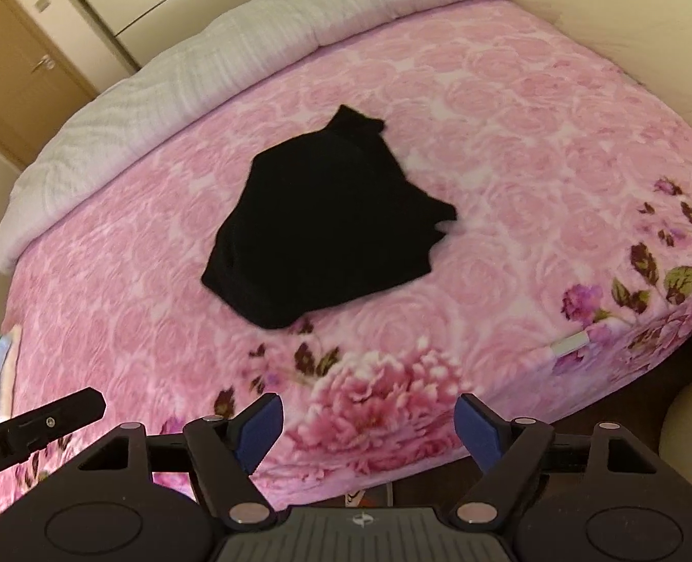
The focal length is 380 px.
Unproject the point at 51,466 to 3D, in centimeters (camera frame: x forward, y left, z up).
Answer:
(57.6, 65.1, -37.6)

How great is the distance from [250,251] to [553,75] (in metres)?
0.647

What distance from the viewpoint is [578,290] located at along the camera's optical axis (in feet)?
1.340

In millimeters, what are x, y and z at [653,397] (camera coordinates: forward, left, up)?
(677, -744, -263)

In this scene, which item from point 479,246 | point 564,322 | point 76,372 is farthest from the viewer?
point 76,372

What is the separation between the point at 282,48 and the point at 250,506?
101.7 centimetres

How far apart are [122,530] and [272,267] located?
1.570ft

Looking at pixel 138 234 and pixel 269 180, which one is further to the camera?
pixel 138 234

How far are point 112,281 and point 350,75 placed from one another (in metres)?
0.704

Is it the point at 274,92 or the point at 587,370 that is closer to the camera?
the point at 587,370

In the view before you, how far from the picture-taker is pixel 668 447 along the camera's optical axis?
57.4 centimetres

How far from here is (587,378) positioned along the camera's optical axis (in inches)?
17.90

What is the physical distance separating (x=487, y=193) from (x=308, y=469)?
1.516 ft

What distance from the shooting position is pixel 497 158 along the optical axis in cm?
54.6

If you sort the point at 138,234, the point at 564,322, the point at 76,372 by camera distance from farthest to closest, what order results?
the point at 138,234 → the point at 76,372 → the point at 564,322

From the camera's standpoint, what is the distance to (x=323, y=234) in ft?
1.657

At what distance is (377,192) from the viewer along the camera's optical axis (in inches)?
19.56

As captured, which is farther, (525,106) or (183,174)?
(183,174)

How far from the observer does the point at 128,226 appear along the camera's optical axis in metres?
0.831

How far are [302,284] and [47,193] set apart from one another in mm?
1076

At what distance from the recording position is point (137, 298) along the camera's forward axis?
69.6 centimetres

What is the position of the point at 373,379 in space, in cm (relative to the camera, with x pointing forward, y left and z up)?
(45.0, -3.3, -11.7)

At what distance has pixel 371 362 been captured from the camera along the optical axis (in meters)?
0.460
